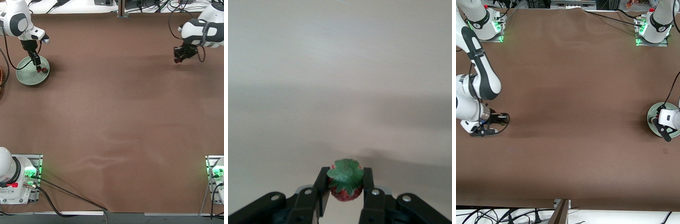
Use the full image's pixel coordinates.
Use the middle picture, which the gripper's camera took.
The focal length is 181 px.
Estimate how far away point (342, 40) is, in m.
0.177
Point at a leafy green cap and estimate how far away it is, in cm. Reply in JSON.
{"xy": [346, 186], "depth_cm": 13.1}
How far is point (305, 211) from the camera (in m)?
0.093
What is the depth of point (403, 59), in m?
0.168
